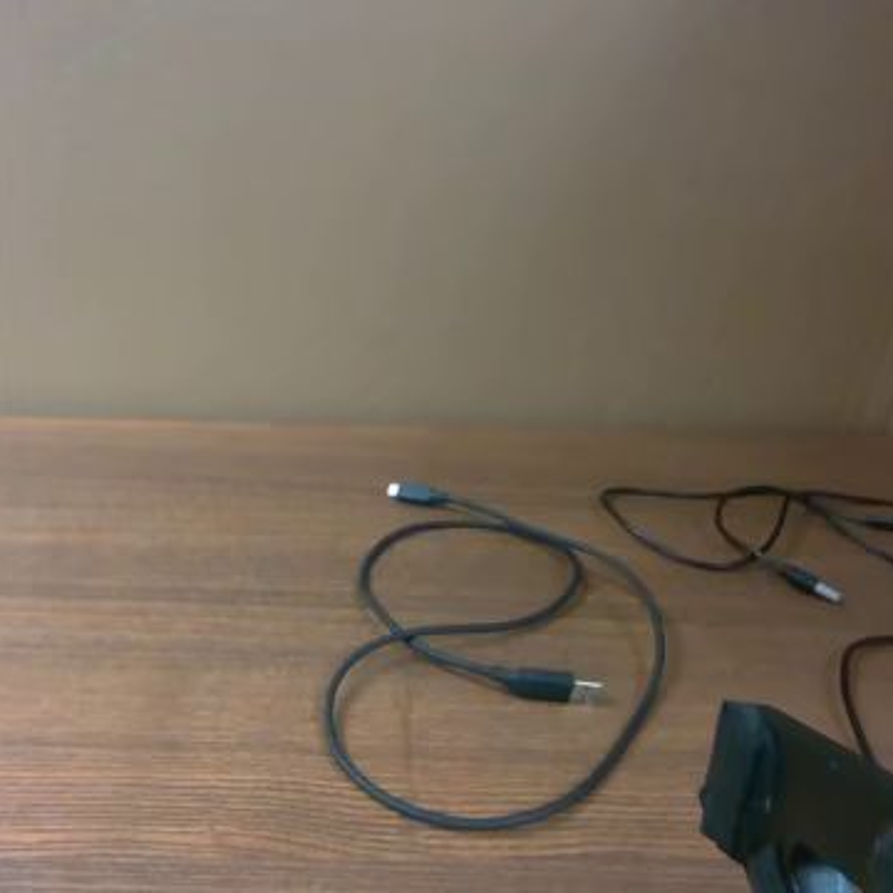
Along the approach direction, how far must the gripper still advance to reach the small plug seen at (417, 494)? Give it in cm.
40 cm
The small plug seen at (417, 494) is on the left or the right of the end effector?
Right
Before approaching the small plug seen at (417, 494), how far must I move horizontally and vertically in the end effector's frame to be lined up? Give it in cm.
5 cm right, 18 cm down
